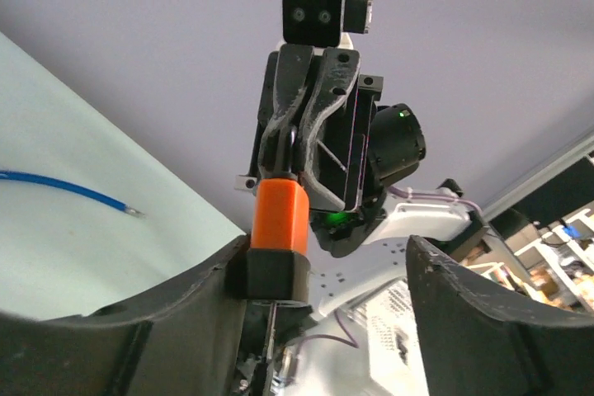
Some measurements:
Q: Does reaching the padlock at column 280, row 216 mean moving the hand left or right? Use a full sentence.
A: The lateral correction needed for the padlock at column 280, row 216 is to the left.
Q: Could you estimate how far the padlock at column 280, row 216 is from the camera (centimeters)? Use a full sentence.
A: The camera is separated from the padlock at column 280, row 216 by 12.1 centimetres.
